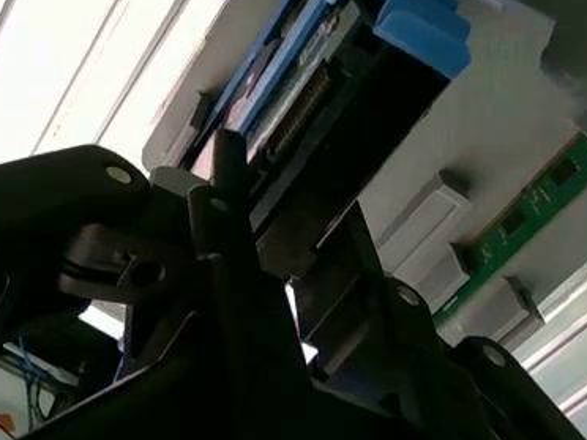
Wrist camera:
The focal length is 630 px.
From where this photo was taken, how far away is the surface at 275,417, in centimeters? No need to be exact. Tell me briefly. The camera is separated from the surface at 275,417 by 7 cm.
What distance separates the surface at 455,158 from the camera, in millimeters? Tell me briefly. The surface at 455,158 appears at a camera distance of 283 mm.
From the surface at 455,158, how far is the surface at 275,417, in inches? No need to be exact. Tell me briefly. As the crow flies, the surface at 455,158 to the surface at 275,417 is 9 in.
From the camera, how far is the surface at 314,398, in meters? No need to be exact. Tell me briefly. The surface at 314,398 appears at a camera distance of 0.08 m.
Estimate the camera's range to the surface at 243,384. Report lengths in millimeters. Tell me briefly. The surface at 243,384 has a depth from the camera of 77 mm.
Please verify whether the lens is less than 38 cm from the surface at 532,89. Yes
